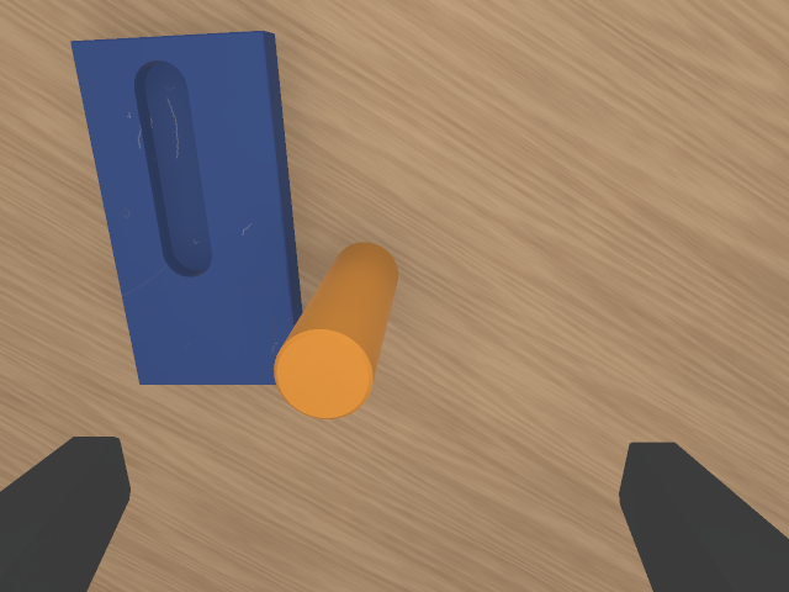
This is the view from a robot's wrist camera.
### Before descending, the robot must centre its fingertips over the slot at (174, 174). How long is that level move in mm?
around 78 mm

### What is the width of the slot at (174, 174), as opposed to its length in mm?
around 16 mm

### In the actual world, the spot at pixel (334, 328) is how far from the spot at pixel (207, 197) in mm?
around 80 mm

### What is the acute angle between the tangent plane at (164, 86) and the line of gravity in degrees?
around 90 degrees

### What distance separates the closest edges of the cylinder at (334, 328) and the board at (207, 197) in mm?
around 12 mm

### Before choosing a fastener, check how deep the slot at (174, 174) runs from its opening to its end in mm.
around 7 mm

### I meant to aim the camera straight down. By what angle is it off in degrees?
around 20 degrees

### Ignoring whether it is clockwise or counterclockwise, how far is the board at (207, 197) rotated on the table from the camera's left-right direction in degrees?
around 87 degrees

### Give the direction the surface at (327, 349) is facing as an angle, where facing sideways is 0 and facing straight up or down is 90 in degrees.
around 90 degrees

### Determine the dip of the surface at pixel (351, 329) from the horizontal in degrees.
around 90 degrees

